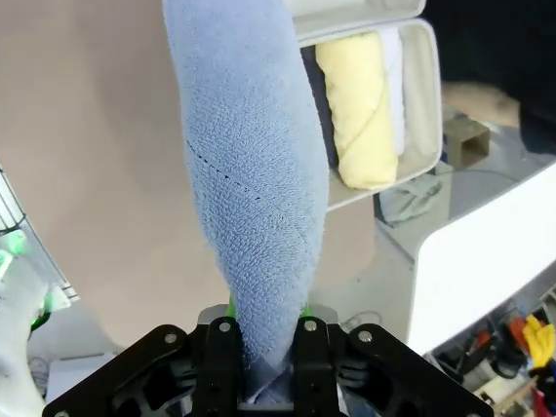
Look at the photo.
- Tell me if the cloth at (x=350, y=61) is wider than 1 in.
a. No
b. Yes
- b. Yes
